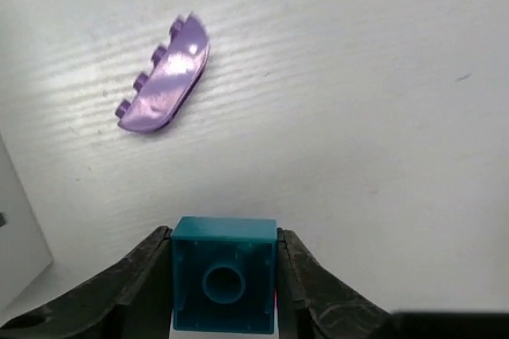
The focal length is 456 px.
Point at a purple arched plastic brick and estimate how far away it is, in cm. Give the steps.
Location: (164, 78)
Edge pixels: (132, 131), (203, 25)
Span in pixels = sqrt((203 - 132)^2 + (131 - 25)^2) = 128 px
True span ≈ 6.0 cm
Depth = focal length * true span / span in pixels = 456 * 6.0 / 128 = 21.4 cm
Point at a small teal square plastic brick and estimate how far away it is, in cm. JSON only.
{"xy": [223, 282], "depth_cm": 13.5}
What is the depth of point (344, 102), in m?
0.259
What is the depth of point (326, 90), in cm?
25.7
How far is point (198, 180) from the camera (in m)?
0.254
